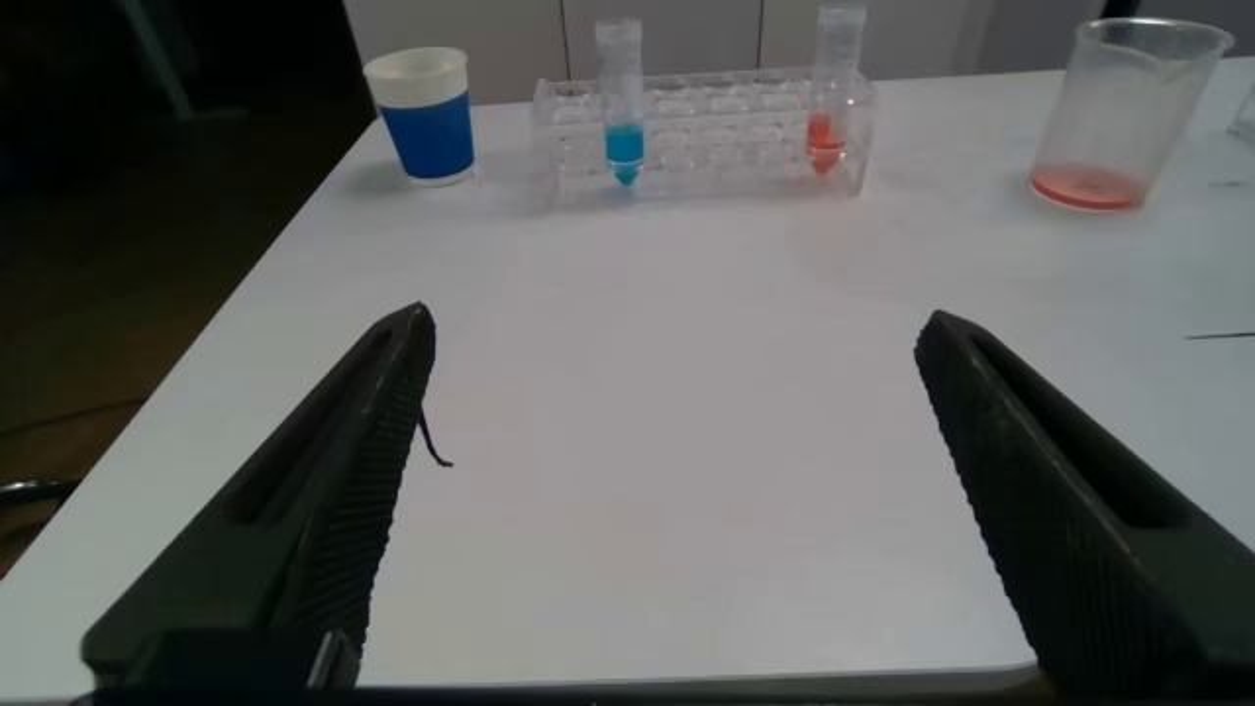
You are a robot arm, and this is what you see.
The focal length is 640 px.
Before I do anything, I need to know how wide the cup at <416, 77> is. 64 mm.
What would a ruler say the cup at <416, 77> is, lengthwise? 105 mm.
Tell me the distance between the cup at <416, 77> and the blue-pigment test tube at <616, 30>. 150 mm.
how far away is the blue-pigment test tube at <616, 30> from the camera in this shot 413 mm.
